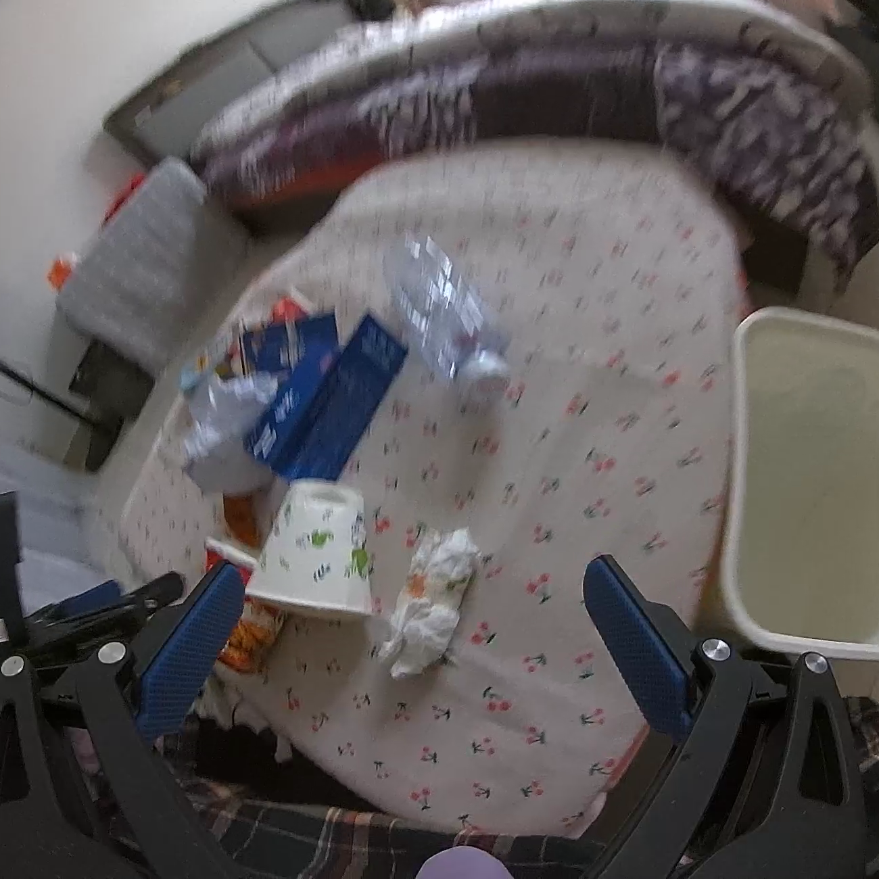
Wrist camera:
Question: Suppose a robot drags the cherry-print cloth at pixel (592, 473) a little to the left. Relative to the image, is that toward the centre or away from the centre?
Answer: Toward the centre

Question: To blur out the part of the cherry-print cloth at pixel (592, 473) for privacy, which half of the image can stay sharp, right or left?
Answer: Left

